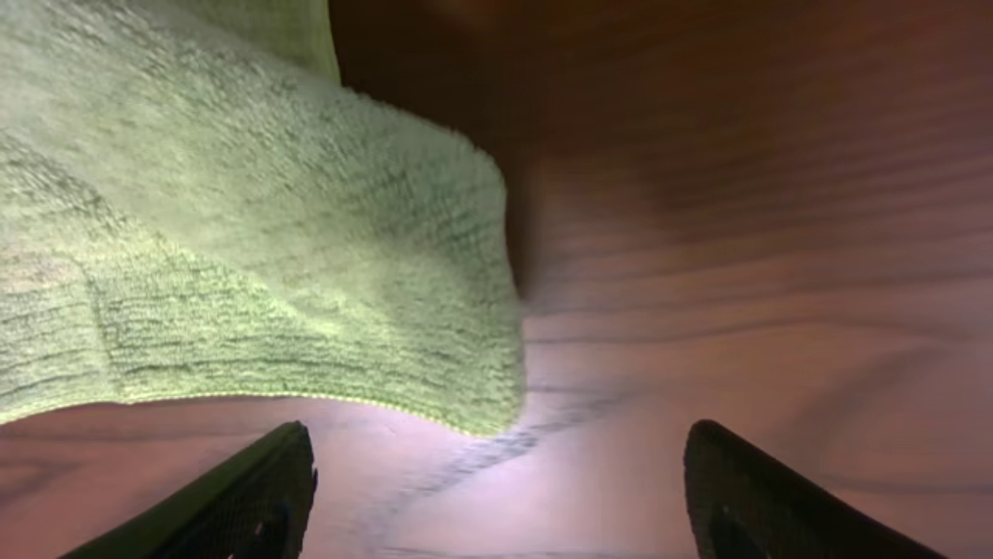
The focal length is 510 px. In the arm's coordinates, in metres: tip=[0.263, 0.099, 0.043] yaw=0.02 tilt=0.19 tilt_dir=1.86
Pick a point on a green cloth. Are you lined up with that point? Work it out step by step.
Green cloth: at (253, 249)
Going straight down, the gripper lands at: (497, 403)
Gap right in the picture ~ -0.054 m
Gap up in the picture ~ 0.036 m
Picture right, in the arm's axes = (cos(yaw), sin(yaw)) = (cos(0.02), sin(0.02)) = (1.000, 0.020)
Picture up, in the arm's axes = (-sin(yaw), cos(yaw)) = (-0.020, 1.000)
Move = gap right * picture right + gap up * picture up = -0.054 * (1.000, 0.020) + 0.036 * (-0.020, 1.000) = (-0.055, 0.035) m
New position = tip + move = (0.263, 0.099) + (-0.055, 0.035) = (0.208, 0.134) m
Distance to move = sqrt((-0.055)**2 + 0.035**2) = 0.065 m
Lined up (within 0.02 m)? 0.065 >= 0.02, so no
